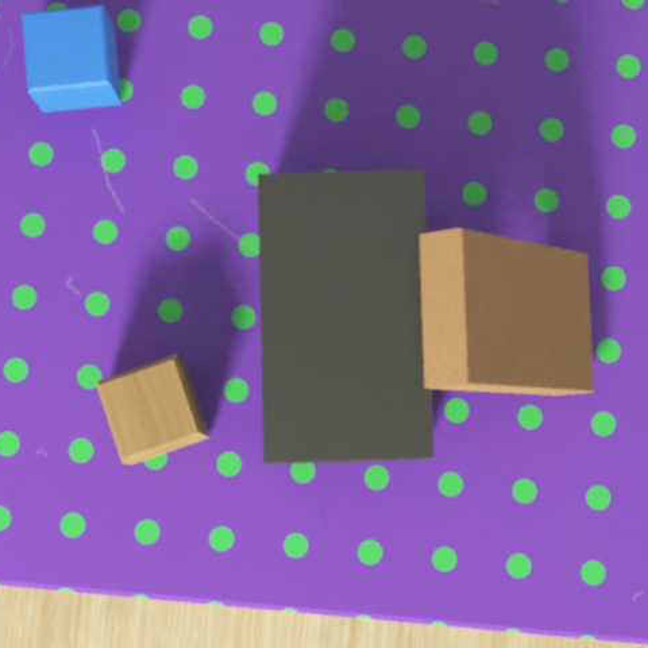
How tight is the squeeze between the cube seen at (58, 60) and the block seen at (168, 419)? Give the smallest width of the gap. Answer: 9 centimetres
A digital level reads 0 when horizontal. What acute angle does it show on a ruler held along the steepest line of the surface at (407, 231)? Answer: 0°
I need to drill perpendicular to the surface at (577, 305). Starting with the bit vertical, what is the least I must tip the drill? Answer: 49°
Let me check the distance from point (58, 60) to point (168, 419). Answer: 12 centimetres
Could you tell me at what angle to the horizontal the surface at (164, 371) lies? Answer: 1°
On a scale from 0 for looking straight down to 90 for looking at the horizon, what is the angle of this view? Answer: 6°
